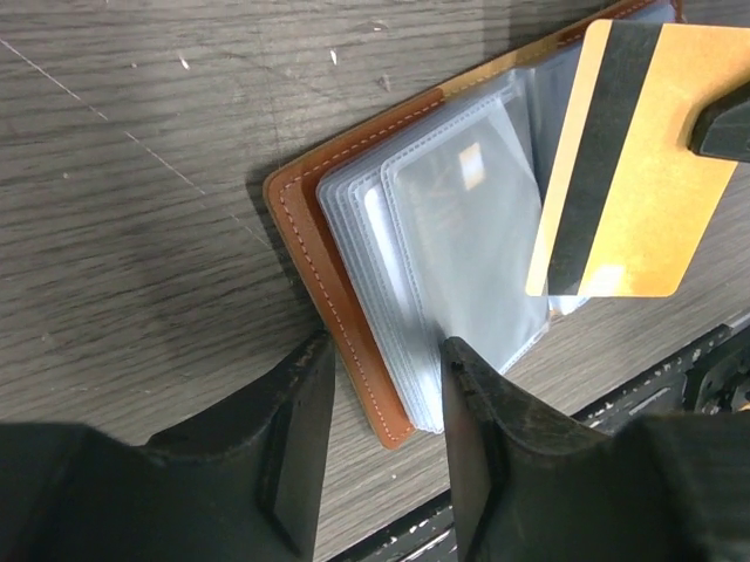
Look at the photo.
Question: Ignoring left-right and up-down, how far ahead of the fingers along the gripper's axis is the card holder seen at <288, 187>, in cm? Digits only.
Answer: 1.3

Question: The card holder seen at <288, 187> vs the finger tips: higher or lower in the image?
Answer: higher

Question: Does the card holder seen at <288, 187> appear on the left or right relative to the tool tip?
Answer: left

